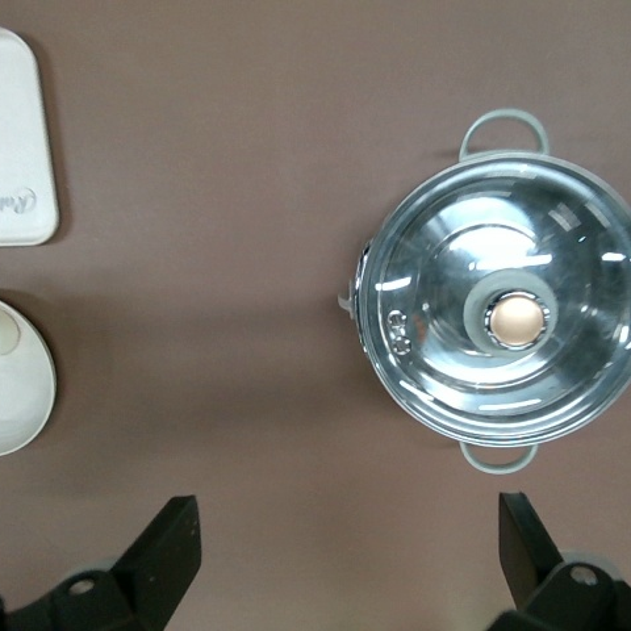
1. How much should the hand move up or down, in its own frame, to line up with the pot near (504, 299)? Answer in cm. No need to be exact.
5 cm up
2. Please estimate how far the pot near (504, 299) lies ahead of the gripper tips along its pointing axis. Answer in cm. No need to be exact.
21 cm
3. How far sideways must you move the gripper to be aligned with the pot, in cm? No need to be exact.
10 cm to the right
